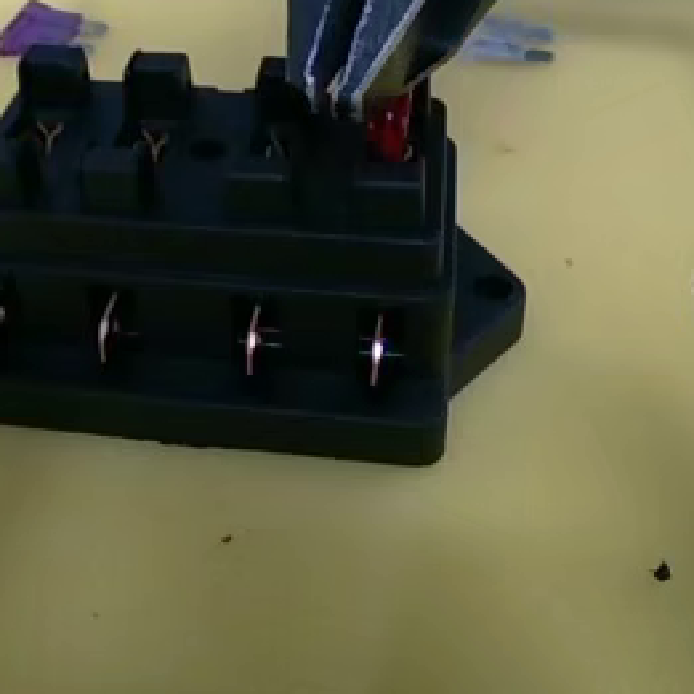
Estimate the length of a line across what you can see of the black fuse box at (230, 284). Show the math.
Physical size: about 4.6 cm
Endpoints: (216, 444), (248, 92)
Size in the image = sqrt((248 - 216)^2 + (444 - 92)^2) = 353 px
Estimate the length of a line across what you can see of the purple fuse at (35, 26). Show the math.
Physical size: about 1.9 cm
Endpoints: (0, 32), (90, 19)
Size in the image = sqrt((90 - 0)^2 + (32 - 19)^2) = 91 px
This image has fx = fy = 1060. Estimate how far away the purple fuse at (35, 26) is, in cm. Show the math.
Distance from the camera = focal length * physical size / size in the image = 1060 * 1.9 / 91 = 22.1 cm
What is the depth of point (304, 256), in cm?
12.2
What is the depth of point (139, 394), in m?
0.128
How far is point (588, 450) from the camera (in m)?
0.127
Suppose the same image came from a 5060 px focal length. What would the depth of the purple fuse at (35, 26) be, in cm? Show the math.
Distance from the camera = focal length * physical size / size in the image = 5060 * 1.9 / 91 = 105.6 cm
